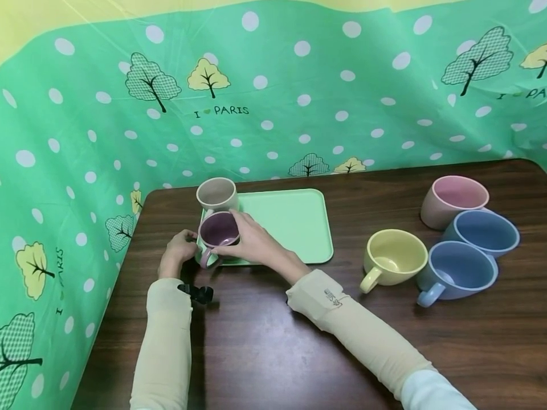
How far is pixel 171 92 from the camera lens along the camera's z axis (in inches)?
19.49

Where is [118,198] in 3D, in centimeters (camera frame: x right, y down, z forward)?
(-36.9, -1.7, 60.4)

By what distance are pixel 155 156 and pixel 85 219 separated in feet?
0.82

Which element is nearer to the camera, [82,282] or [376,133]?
[82,282]

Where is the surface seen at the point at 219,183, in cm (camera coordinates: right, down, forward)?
(-12.2, -5.3, 58.7)

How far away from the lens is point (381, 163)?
2.301 feet

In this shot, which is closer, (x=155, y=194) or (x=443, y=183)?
(x=443, y=183)

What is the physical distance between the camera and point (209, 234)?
1.851 feet

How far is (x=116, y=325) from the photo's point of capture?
512 mm

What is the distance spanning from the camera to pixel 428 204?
0.56 meters

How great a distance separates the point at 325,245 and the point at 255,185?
10.98 inches

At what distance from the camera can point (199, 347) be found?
1.575ft

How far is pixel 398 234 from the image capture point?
47.0 centimetres

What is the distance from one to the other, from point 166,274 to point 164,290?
45mm

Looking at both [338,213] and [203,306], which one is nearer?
[203,306]

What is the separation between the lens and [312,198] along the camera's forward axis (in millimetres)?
667

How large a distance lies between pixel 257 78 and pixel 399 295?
513 mm

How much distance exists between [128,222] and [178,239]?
20.0 cm

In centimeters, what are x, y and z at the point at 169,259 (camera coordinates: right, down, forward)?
(-19.3, 11.2, 47.7)

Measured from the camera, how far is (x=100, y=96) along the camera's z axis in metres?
0.49

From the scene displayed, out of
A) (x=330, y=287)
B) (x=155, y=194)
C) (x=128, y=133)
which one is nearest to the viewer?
(x=330, y=287)

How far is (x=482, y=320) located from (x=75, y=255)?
2.284 ft

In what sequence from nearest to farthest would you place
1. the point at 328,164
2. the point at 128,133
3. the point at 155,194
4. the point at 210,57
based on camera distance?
the point at 210,57 → the point at 128,133 → the point at 328,164 → the point at 155,194
